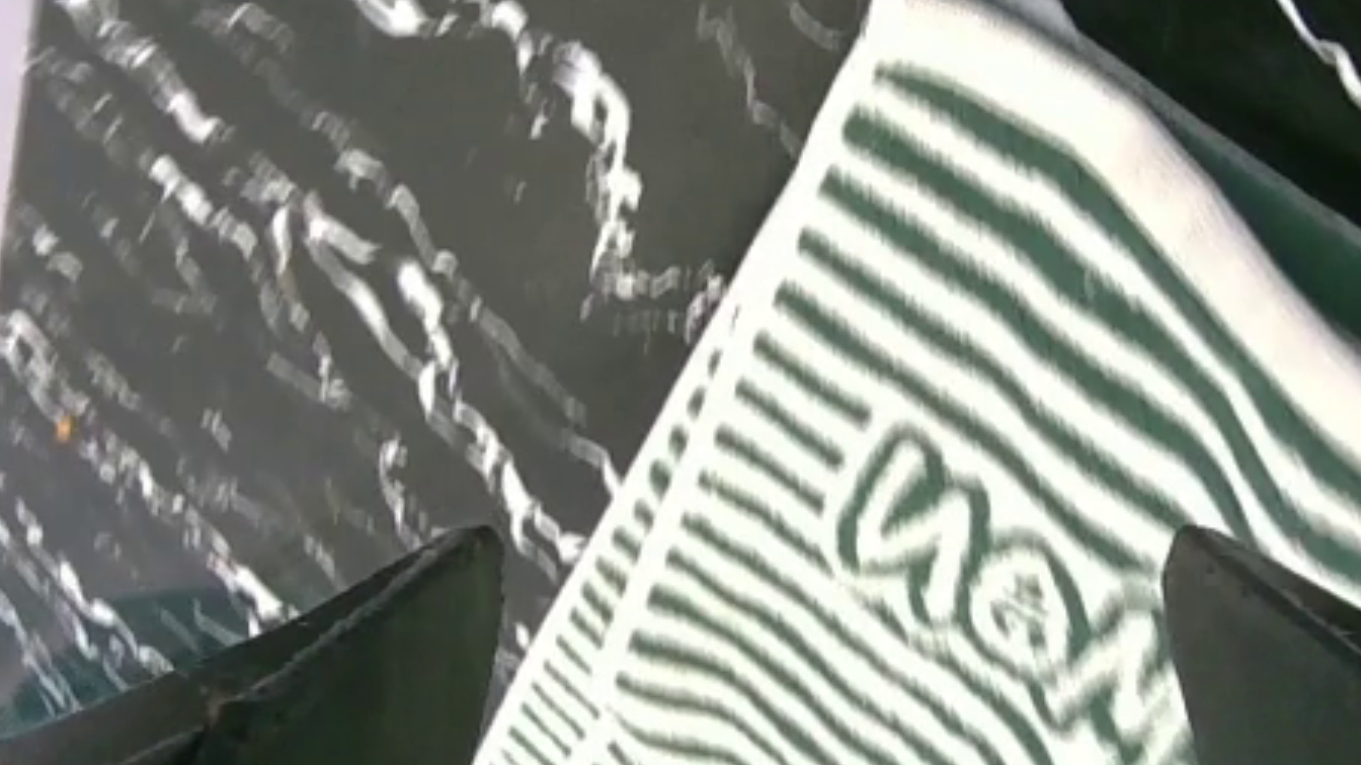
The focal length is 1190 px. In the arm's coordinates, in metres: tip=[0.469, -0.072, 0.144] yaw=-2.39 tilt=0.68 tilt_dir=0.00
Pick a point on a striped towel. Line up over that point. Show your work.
Striped towel: at (836, 748)
Spot straight below the gripper: (1138, 287)
Error right in the image ≈ -0.082 m
Error up in the image ≈ -0.166 m
Image right, in the arm's axes = (cos(yaw), sin(yaw)) = (cos(-2.39), sin(-2.39)) = (-0.731, -0.683)
Image up, in the arm's axes = (-sin(yaw), cos(yaw)) = (0.683, -0.731)
Move = error right * image right + error up * image up = -0.082 * (-0.731, -0.683) + (-0.166) * (0.683, -0.731) = (-0.053, 0.177) m
Target = tip + move = (0.469, -0.072) + (-0.053, 0.177) = (0.416, 0.105) m
Distance to move = sqrt((-0.053)^2 + 0.177^2) = 0.185 m
Lined up before the move (within 0.02 m)? 0.185 >= 0.02, so no
